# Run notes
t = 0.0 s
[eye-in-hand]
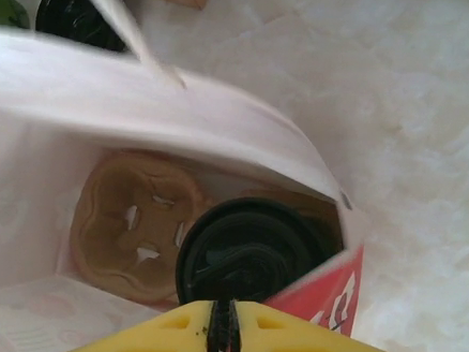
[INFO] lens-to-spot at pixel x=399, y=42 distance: 34.0 cm.
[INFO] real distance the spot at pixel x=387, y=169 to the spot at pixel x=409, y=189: 2.3 cm.
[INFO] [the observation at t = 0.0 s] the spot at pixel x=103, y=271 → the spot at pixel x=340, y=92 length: 23.0 cm.
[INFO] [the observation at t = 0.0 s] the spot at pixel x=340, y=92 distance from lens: 34.9 cm.
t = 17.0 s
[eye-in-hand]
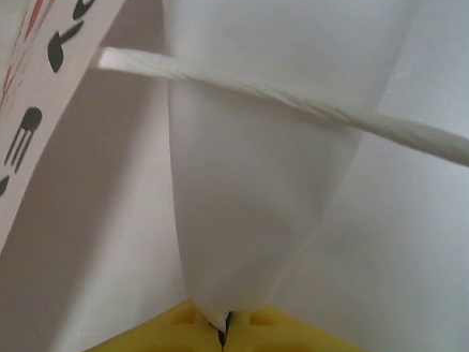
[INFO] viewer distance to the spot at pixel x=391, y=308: 10.7 cm.
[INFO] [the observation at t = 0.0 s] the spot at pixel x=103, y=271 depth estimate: 29.3 cm.
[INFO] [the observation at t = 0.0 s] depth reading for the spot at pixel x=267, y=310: 8.5 cm.
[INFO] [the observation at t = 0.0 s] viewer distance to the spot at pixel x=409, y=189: 33.4 cm.
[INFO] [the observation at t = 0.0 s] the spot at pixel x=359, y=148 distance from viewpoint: 34.3 cm.
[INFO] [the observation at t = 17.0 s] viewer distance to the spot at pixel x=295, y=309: 10.1 cm.
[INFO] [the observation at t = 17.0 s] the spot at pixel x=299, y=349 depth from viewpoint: 7.2 cm.
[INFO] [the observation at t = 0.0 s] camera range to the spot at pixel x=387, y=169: 33.8 cm.
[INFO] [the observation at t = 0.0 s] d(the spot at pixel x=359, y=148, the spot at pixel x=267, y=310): 27.9 cm.
